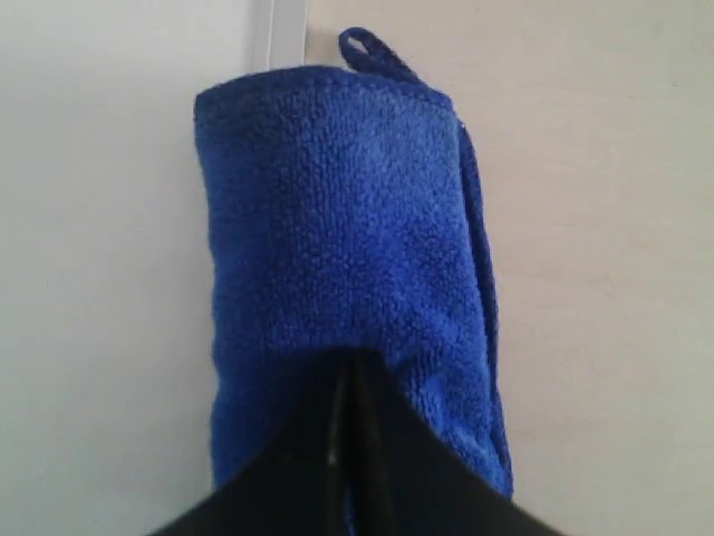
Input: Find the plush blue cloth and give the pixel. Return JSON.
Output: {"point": [334, 223]}
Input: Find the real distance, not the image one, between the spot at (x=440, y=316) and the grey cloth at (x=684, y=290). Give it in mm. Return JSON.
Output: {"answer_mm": null}
